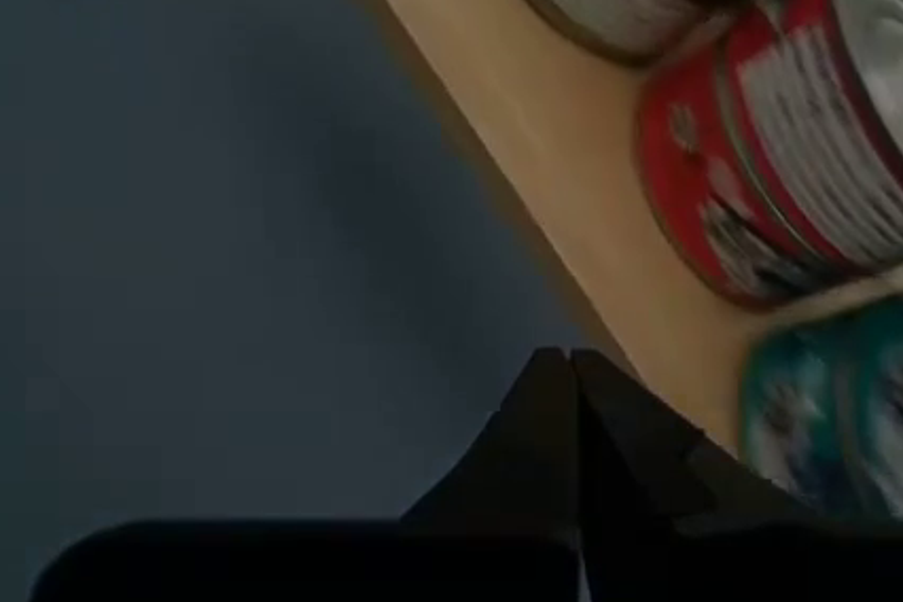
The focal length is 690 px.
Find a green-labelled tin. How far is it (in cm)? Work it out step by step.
Location: (793, 384)
Edge pixels: (741, 429), (838, 420)
Span in the image = sqrt((838 - 741)**2 + (429 - 420)**2) = 97 px
Physical span ~ 2.4 cm
Distance = focal length * physical span / span in the image = 690 * 2.4 / 97 = 17.1 cm
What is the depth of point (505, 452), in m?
0.069
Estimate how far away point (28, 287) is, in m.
0.234
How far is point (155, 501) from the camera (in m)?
0.232
